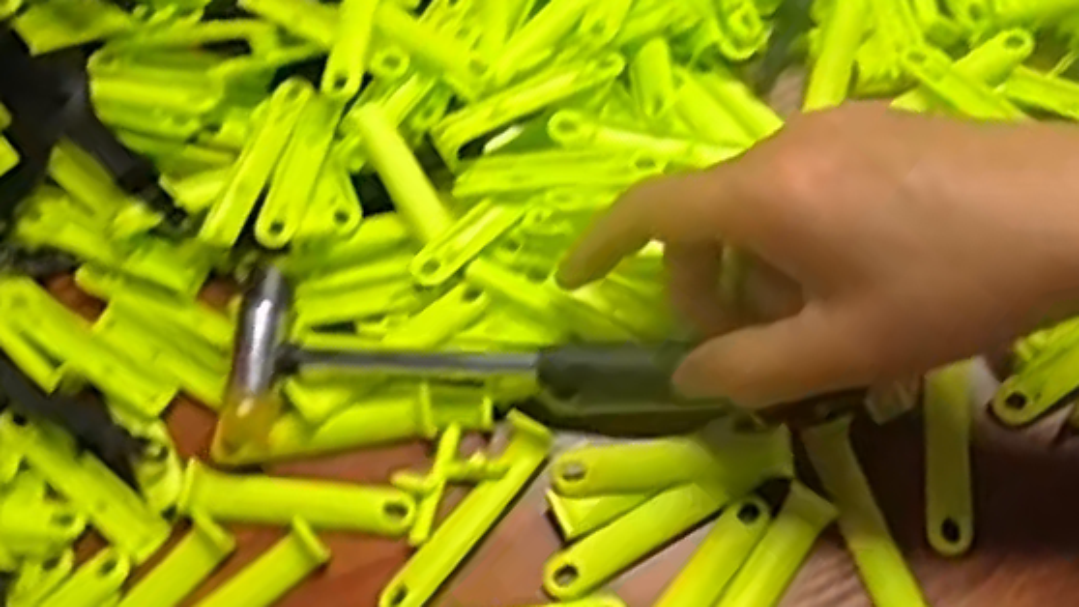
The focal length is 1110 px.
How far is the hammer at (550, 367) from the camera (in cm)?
37.2
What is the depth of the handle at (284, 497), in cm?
36.3
